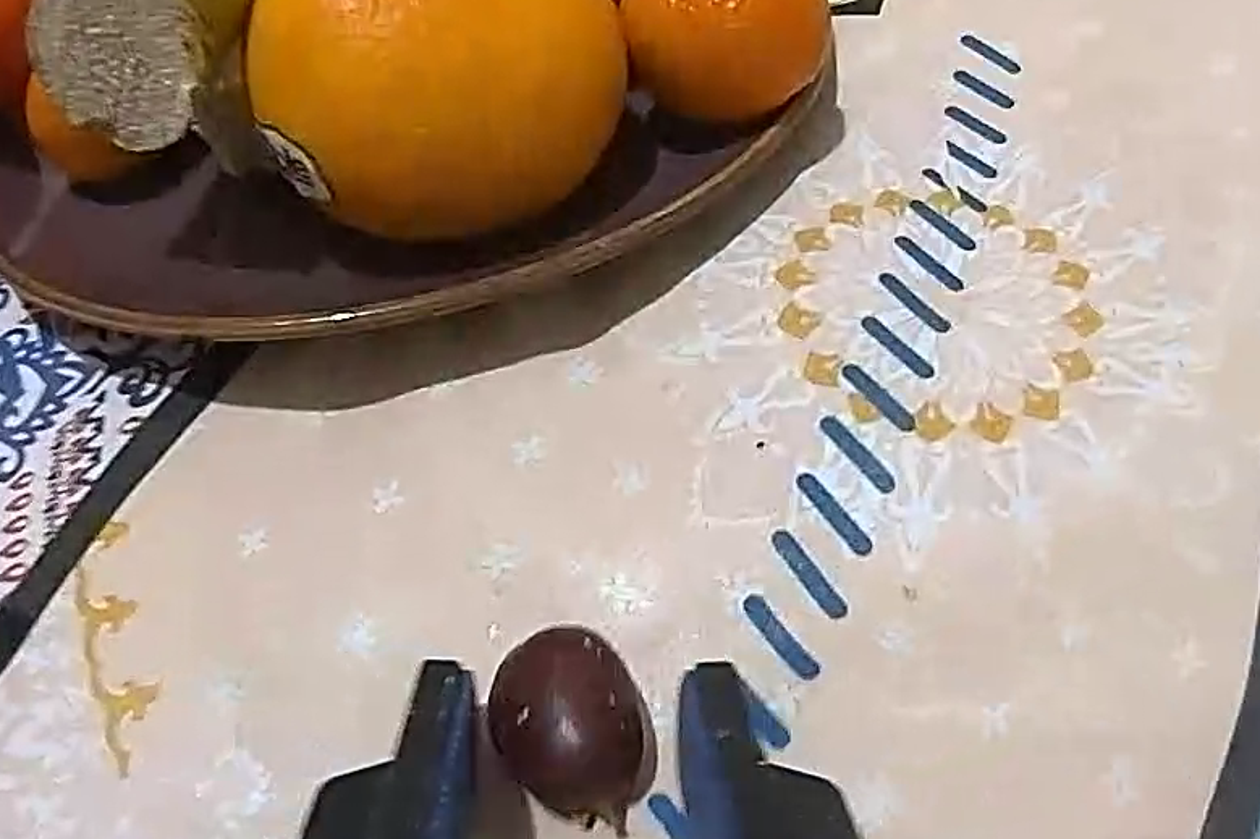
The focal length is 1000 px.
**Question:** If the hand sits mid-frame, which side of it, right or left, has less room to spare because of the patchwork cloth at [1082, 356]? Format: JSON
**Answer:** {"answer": "right"}

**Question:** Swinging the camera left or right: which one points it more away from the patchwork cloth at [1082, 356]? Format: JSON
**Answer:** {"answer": "left"}

